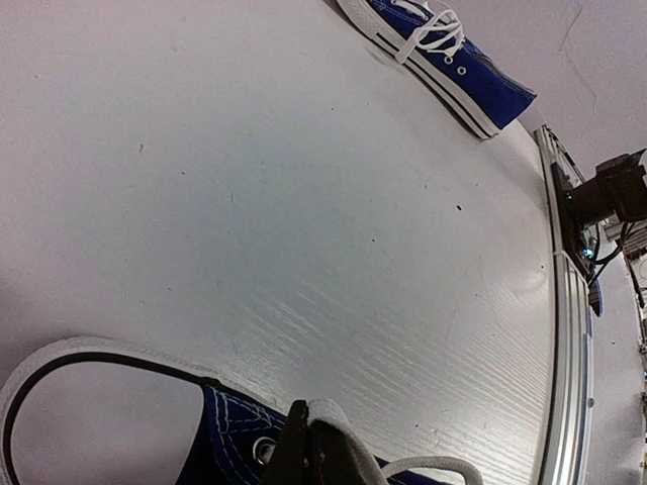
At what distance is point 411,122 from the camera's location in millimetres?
281

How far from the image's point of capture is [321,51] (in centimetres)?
25.8

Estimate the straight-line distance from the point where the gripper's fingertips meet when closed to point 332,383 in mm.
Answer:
60

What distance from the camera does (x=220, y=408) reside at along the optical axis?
0.087 meters

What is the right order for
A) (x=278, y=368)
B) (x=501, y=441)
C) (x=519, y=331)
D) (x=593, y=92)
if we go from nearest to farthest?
(x=278, y=368)
(x=501, y=441)
(x=519, y=331)
(x=593, y=92)

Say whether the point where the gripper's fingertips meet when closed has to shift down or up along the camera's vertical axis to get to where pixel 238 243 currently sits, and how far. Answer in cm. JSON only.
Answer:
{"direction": "up", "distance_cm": 4.9}

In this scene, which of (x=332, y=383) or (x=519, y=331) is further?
(x=519, y=331)

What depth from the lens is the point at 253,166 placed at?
17.7cm

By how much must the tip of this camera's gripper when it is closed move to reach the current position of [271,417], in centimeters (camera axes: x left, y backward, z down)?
(1.4, -0.2, 0.4)

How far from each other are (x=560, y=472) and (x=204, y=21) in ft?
1.540

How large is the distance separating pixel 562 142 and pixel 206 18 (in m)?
0.629

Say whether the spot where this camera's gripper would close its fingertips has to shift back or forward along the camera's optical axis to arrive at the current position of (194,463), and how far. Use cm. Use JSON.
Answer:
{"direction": "back", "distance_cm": 1.9}

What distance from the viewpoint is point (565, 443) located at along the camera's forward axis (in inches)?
8.60

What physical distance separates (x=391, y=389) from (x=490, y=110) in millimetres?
299

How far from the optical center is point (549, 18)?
0.377 metres

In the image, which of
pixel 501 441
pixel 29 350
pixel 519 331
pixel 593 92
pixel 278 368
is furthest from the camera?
pixel 593 92

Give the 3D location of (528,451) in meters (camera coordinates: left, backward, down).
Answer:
(-0.174, -0.205, 0.176)

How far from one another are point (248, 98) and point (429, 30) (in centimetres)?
21.0

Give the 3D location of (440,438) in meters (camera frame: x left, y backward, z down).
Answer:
(-0.073, -0.169, 0.118)

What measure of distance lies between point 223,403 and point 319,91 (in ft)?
0.692

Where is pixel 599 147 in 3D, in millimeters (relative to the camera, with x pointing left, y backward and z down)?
(-542, -483, -169)

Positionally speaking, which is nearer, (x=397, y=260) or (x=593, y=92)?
(x=397, y=260)

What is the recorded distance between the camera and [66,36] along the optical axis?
143 millimetres

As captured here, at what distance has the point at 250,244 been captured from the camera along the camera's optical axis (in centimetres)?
15.9

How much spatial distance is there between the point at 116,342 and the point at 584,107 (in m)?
0.702

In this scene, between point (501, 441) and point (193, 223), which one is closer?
point (193, 223)

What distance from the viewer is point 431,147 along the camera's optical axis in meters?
0.281
